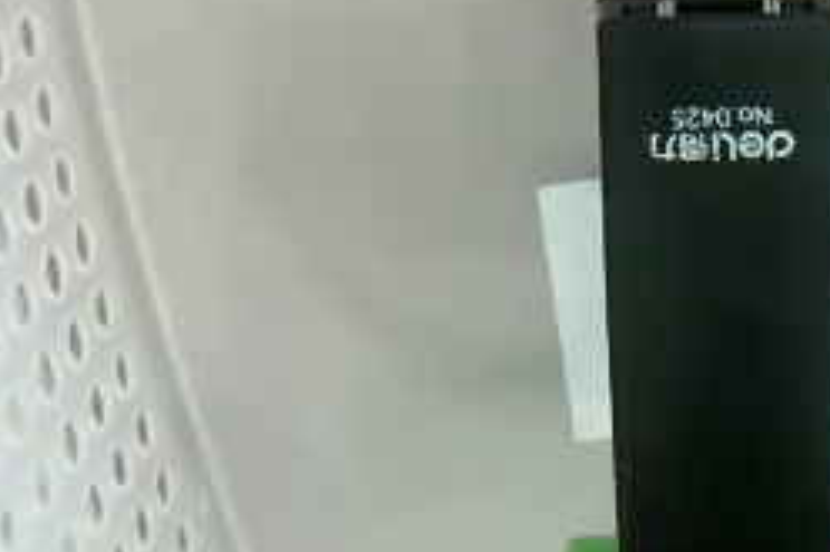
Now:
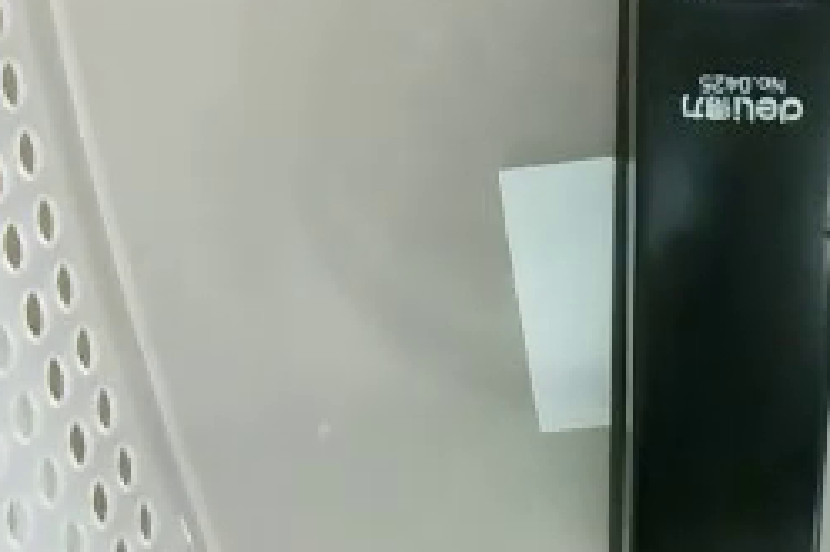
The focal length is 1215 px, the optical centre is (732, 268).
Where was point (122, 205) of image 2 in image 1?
[158, 227]
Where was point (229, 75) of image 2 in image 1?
[268, 96]
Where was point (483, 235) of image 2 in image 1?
[524, 251]
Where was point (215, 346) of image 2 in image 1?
[254, 365]
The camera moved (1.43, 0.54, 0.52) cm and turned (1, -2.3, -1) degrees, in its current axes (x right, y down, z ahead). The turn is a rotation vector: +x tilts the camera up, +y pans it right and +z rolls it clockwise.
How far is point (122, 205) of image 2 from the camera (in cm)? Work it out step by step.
Match in image 1: (158, 227)
Lens distortion: too large to triangulate
Depth by eye ≈ 19.0 cm
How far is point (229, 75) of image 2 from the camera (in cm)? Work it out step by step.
Match in image 1: (268, 96)
Lens distortion: too large to triangulate
Depth by eye ≈ 18.4 cm
